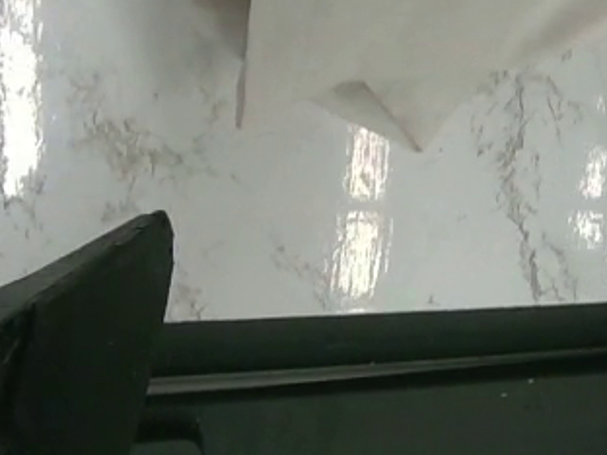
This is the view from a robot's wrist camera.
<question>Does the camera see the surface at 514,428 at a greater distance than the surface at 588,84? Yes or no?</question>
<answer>yes</answer>
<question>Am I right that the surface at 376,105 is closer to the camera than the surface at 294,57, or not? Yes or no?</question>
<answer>no</answer>
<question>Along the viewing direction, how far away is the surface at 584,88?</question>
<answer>Close to 32.3 cm.</answer>
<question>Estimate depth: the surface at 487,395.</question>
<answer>37.9 cm, roughly.</answer>
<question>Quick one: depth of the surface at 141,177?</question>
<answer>It's roughly 30.6 cm from the lens.</answer>
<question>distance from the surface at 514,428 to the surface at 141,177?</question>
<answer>Around 22.5 cm.</answer>
